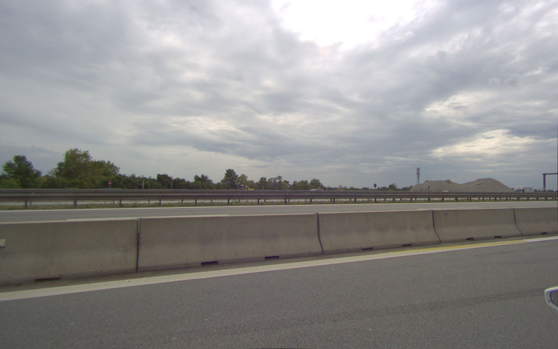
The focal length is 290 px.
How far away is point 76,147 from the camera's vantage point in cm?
6022

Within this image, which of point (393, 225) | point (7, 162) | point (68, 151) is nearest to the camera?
point (393, 225)

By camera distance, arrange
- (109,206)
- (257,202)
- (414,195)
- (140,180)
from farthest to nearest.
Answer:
(140,180)
(414,195)
(257,202)
(109,206)

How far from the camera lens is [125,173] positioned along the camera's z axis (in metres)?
53.0

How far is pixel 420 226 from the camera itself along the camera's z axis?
7.39 metres

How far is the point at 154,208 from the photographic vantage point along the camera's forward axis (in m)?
14.0

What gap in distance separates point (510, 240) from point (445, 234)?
5.91ft

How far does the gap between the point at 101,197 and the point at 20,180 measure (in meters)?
87.1

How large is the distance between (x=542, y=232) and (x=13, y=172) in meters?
101

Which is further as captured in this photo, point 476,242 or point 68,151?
point 68,151

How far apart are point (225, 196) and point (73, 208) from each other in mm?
7607

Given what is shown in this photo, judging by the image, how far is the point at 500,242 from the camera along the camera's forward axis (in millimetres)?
7329

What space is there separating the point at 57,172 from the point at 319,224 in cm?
7228

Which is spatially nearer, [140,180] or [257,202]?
[257,202]

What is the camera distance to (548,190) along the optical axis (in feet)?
113

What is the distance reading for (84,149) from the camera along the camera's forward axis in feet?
200

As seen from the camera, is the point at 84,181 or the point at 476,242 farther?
the point at 84,181

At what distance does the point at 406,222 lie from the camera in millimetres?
7235

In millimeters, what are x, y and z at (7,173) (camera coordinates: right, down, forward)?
(-72674, -770, 75998)

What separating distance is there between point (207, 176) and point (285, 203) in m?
61.7

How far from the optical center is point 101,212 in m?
12.0

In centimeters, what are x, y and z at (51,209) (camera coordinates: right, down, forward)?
(-1023, 142, 1274)

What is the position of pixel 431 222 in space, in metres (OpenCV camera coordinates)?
(3.99, 1.18, 7.59)
